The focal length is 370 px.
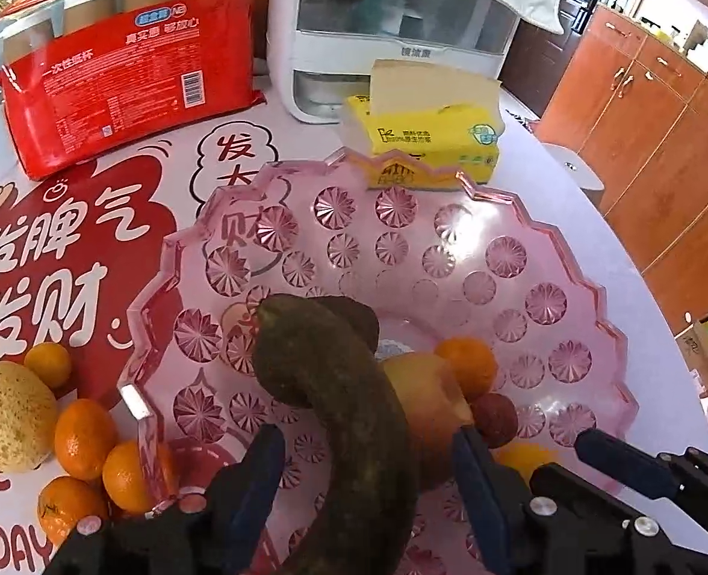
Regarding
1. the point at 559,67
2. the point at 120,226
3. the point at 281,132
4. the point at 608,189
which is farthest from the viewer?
the point at 559,67

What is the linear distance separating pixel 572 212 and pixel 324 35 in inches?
12.80

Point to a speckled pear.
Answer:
[8,414]

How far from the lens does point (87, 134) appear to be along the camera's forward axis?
0.961 ft

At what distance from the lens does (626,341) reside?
18.3 cm

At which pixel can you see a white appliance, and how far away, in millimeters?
(390, 23), 299 millimeters

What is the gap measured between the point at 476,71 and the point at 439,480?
1.273ft

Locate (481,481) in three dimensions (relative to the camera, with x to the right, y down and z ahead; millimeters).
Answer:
(33, 50, 83)

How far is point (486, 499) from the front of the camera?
77mm

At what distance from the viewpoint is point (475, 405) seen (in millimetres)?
186

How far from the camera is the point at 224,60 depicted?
1.073ft

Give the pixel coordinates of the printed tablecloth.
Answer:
[35,294]

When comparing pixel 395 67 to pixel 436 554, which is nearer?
pixel 436 554

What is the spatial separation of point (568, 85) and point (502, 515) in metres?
2.168

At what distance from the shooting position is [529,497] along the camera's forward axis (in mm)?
73

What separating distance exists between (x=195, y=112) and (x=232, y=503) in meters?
0.405

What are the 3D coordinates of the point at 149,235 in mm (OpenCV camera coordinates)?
(-167, -48, 269)

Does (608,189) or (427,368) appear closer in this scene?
(427,368)

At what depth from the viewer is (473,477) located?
0.088m

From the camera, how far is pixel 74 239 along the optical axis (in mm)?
259

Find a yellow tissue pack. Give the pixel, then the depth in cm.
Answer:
(426, 132), 30.5 cm
